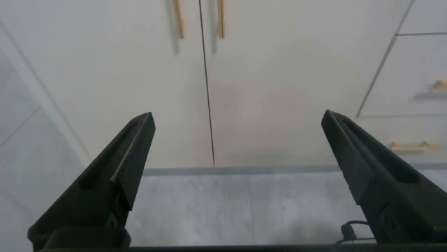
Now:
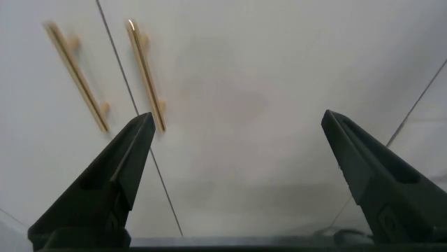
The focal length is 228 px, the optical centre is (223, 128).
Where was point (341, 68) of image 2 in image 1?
[333, 13]
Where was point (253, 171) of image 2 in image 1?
[274, 97]
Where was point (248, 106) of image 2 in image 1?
[275, 39]
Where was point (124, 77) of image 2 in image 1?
[203, 16]
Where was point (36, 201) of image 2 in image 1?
[111, 126]
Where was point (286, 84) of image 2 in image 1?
[300, 24]
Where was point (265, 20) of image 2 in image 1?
out of view
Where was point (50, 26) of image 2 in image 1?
out of view
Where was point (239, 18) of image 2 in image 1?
out of view
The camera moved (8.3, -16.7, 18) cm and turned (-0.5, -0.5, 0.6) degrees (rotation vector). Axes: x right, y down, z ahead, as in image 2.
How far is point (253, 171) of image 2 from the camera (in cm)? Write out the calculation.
Same point in image 1: (274, 97)
Lens distortion: small
With the camera's turn undone = (274, 97) rotated by (0.5, 0.5, -0.6) degrees = (276, 94)
Parallax in y = 94 - 171 = -77 px
Pixels from centre = 94 - 128 = -34 px
Depth = (focal length × move down - pixels from centre × move ahead) / parallax = (228 × (-16.7) - (-34) × 18) / (-77) = (-3807.6 - (-612)) / (-77) = -3195.6 / (-77) = 41.5 cm
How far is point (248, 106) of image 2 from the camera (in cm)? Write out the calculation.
Same point in image 1: (275, 39)
Lens distortion: small
With the camera's turn undone = (275, 39) rotated by (0.5, 0.5, -0.6) degrees = (276, 36)
Parallax in y = 36 - 106 = -70 px
Pixels from centre = 36 - 128 = -92 px
Depth = (focal length × move down - pixels from centre × move ahead) / parallax = (228 × (-16.7) - (-92) × 18) / (-70) = (-3807.6 - (-1656)) / (-70) = -2151.6 / (-70) = 30.7 cm
